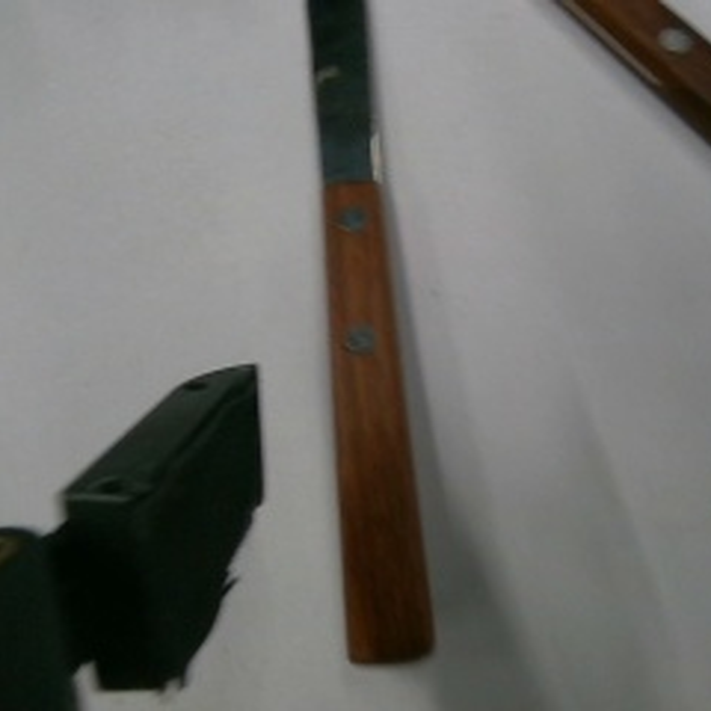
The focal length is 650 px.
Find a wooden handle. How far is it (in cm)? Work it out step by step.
Position in the image: (383, 540)
Edges: (358, 186), (392, 659)
Apparent size = √((392 - 358)² + (659 - 186)²) = 474 px
Real size ≈ 10.0 cm
Distance = focal length × real size / apparent size = 650 × 10.0 / 474 = 13.7 cm
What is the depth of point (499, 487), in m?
0.135
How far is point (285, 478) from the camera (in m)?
0.136
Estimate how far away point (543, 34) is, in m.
0.158
